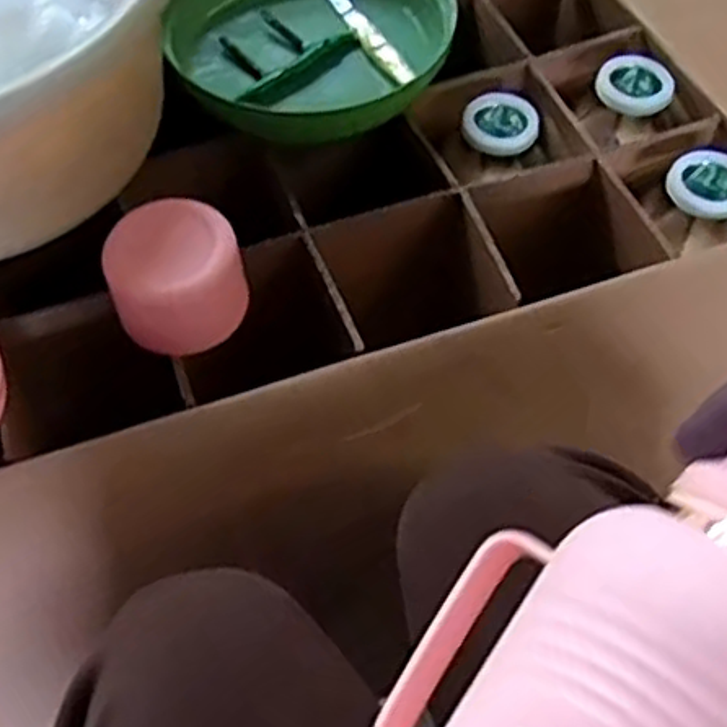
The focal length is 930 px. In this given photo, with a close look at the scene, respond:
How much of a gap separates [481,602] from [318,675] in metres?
0.138

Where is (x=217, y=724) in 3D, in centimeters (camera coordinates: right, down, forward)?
(-6.9, 17.1, 43.7)

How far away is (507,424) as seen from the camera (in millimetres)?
601

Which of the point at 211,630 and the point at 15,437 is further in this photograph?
the point at 15,437

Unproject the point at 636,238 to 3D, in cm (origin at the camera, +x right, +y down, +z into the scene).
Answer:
(18.9, -8.6, 65.6)

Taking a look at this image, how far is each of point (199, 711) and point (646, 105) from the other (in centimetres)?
53.5

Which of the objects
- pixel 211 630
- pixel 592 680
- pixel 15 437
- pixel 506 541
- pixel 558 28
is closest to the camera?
pixel 592 680

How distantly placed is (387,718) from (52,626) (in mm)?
300

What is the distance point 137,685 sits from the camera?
1.416 feet

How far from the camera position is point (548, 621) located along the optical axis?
0.290 metres

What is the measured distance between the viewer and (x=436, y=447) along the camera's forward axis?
0.601m

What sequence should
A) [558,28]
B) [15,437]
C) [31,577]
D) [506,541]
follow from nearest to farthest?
[506,541] < [31,577] < [15,437] < [558,28]

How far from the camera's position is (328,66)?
73.8 centimetres

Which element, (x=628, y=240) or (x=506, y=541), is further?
(x=628, y=240)

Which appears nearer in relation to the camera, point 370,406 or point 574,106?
point 370,406

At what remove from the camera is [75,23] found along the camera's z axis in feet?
2.014

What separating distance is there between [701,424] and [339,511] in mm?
318

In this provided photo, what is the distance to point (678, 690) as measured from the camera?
0.254 meters

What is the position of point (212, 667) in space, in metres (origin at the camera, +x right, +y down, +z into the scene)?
(-0.073, 0.148, 0.448)

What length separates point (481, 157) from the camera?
707mm

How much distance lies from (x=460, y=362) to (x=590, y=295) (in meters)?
0.095

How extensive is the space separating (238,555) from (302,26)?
42.7 centimetres

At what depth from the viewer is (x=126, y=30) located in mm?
582
